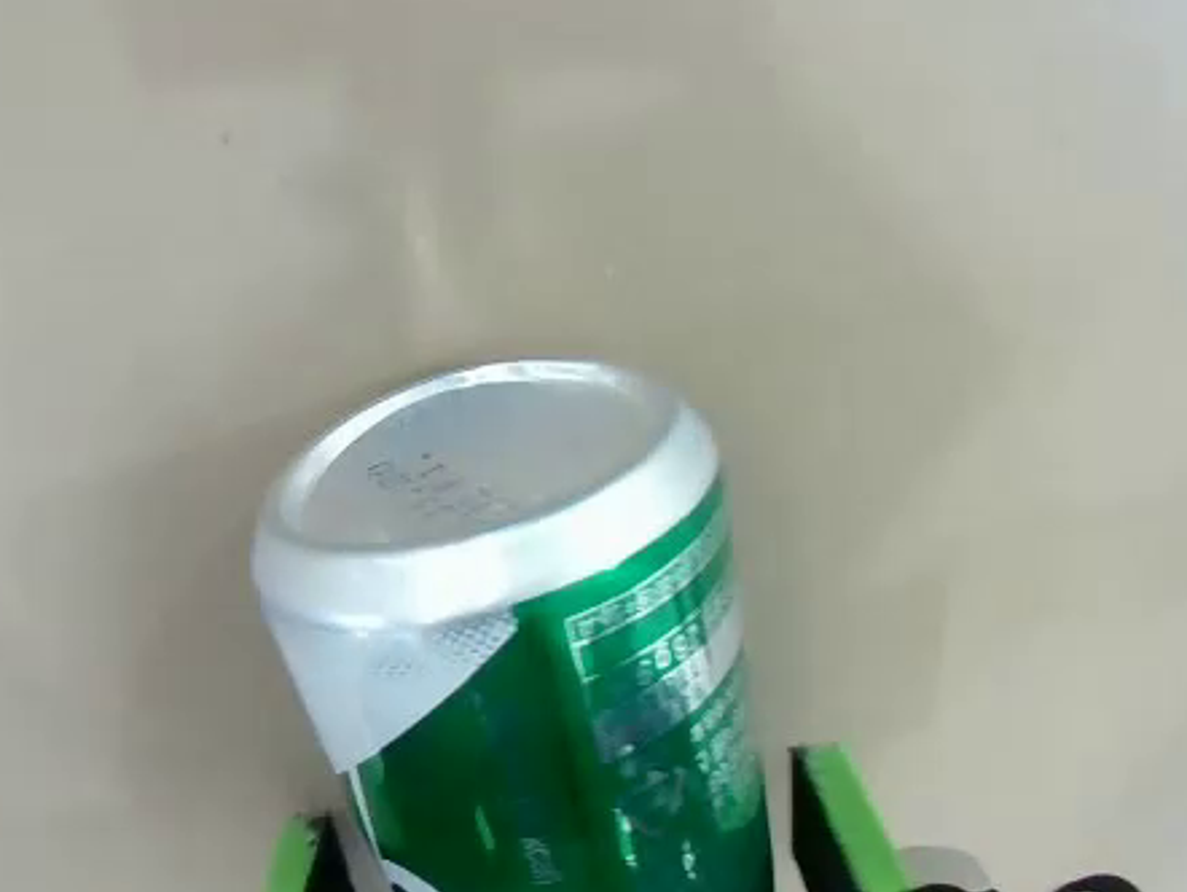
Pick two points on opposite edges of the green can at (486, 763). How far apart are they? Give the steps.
Physical span ≈ 4.8 cm
Edge pixels: (345, 784), (747, 726)
Span in the image = √((747 - 345)² + (784 - 726)²) = 406 px
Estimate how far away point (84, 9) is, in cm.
8.6
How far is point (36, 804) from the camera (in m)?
0.127
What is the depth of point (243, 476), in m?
0.113
